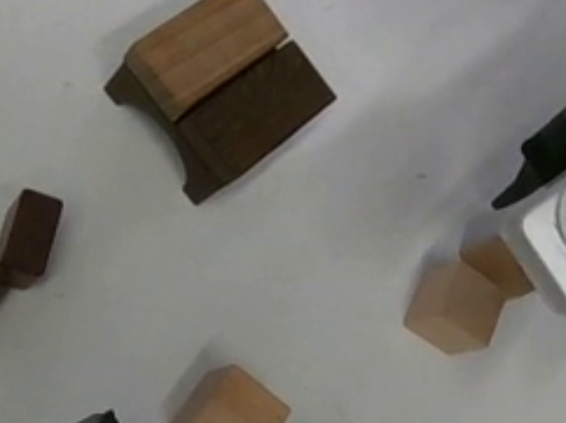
To crop the tan cube at (230, 419) out of this picture while leaving the tan block at (454, 314) in, which edge, left or right, should the crop come from?

left

To drag a cursor across this photo from the tan block at (454, 314) to the tan cube at (230, 419), which way would you move the mouse, right or left?

left

